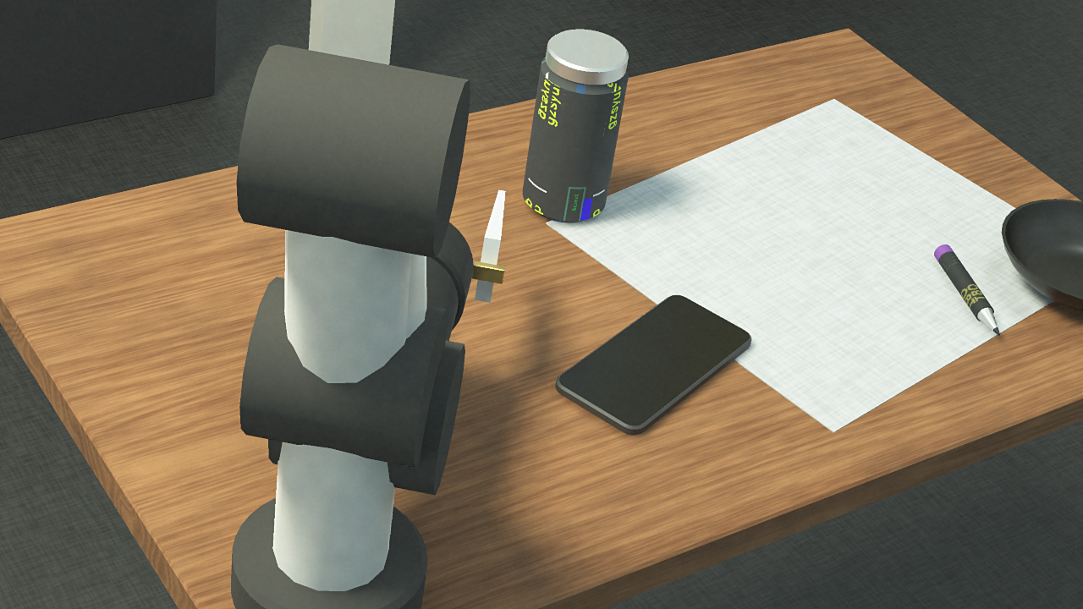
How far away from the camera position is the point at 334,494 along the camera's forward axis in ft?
3.457

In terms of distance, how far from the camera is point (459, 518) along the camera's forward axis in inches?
47.73

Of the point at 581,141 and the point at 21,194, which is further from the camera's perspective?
the point at 21,194

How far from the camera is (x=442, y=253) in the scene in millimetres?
1199

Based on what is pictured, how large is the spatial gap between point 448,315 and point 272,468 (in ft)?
0.538

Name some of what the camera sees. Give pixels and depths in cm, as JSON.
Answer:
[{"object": "jar", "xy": [575, 125], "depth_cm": 143.0}]

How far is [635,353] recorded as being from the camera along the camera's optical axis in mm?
1358

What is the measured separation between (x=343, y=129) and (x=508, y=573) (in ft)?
1.292

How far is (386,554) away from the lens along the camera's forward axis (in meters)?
1.121

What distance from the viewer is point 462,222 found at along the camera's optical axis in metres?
1.475

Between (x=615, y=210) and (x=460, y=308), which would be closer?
(x=460, y=308)

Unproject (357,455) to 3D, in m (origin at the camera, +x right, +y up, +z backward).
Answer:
(-0.101, -0.083, -1.038)

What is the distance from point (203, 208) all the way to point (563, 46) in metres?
0.302

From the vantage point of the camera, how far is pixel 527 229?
1.479m

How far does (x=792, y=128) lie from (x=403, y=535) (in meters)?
0.661

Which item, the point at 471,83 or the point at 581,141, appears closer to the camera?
the point at 581,141

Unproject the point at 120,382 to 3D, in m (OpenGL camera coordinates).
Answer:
(-0.285, -0.053, -1.275)

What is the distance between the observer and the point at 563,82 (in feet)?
4.647
